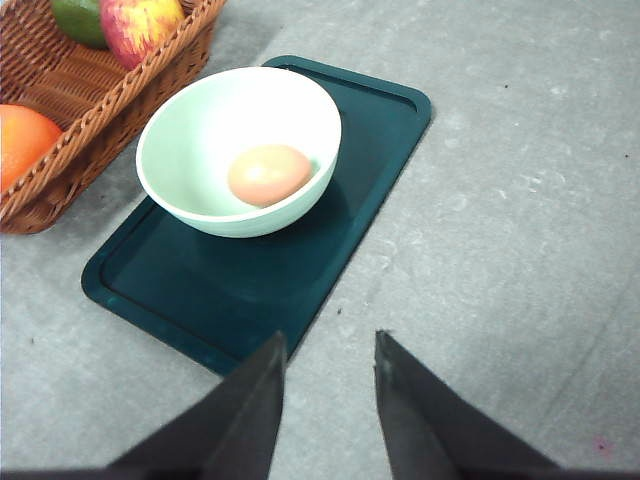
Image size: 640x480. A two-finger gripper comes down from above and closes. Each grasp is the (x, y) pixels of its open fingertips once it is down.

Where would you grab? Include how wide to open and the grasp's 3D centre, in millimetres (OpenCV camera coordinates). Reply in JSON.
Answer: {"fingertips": [[142, 203], [247, 165]], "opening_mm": 75, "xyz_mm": [-92, -38, 314]}

